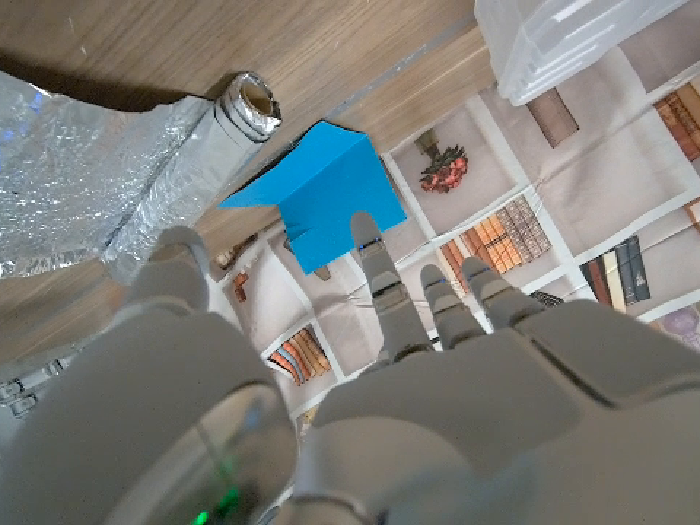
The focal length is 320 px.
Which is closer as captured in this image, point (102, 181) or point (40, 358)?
point (102, 181)

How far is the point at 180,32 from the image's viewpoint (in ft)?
0.690

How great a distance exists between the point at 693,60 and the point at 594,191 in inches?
8.56

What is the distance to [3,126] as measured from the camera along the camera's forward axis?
193mm

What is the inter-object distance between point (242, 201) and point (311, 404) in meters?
0.455

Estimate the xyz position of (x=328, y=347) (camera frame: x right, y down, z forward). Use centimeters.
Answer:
(-4.6, 17.6, 72.2)

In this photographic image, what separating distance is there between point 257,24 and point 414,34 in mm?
171

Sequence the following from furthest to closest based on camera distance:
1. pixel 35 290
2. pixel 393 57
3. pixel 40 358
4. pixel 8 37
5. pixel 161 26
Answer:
pixel 40 358 → pixel 35 290 → pixel 393 57 → pixel 161 26 → pixel 8 37

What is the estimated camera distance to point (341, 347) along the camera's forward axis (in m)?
0.714

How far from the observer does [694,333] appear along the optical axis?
517mm

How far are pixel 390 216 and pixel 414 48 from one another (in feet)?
0.753

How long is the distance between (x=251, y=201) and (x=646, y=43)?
0.671 meters

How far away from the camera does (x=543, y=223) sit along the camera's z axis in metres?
0.572

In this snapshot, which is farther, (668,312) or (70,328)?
(70,328)

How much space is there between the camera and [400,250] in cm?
65.8

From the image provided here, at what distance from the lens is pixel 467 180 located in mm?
605

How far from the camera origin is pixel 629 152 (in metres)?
0.519

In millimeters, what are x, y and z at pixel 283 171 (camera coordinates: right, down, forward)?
(-96, -122, 484)

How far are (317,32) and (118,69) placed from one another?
0.463 ft

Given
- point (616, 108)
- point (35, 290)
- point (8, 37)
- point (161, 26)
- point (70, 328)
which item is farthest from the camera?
point (70, 328)

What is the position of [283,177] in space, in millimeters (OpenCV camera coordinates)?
(-101, -120, 507)

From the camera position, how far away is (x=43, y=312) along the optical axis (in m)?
0.562

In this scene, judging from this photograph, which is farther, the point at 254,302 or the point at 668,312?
the point at 254,302
